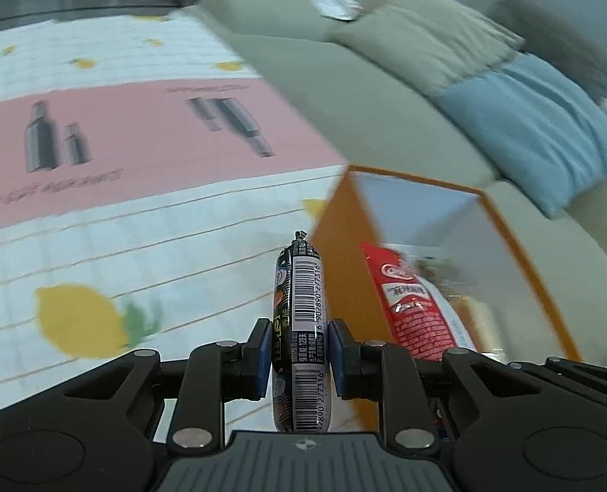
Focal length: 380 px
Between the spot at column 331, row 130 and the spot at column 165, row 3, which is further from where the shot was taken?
spot at column 165, row 3
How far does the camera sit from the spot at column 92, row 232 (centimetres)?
34.5
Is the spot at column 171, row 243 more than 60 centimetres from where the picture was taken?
nope
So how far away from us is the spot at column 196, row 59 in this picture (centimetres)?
68.5
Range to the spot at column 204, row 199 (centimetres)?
43.1
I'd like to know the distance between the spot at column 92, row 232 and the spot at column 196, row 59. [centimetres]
50.2
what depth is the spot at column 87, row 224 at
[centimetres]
34.9
